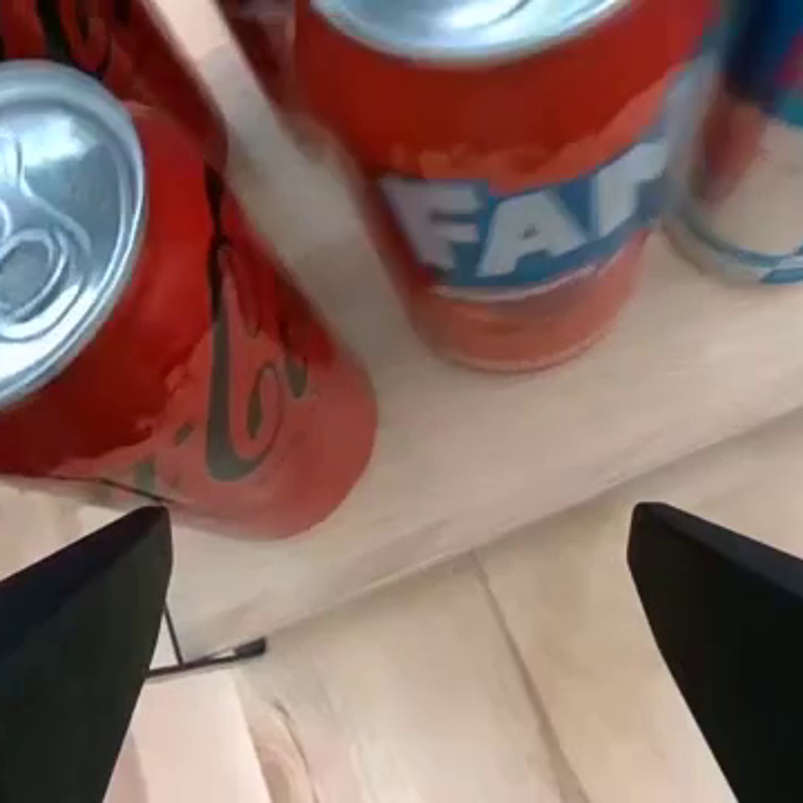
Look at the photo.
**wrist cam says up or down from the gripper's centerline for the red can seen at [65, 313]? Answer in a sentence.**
In the camera picture, the jaws need to travel toward the red can seen at [65, 313] by going up.

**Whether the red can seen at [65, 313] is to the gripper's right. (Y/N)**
N

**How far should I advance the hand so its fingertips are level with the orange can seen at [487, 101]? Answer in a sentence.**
Along the gripper's pointing direction, the orange can seen at [487, 101] lies ahead of the fingertips by 8 millimeters.

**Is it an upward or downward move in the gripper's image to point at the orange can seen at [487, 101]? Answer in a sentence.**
To point right at the orange can seen at [487, 101], the image-frame shift for the gripper is up.

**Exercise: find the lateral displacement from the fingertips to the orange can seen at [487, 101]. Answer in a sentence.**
Compared with the fingertips, the orange can seen at [487, 101] sits off to the side by 9 millimeters to the right.

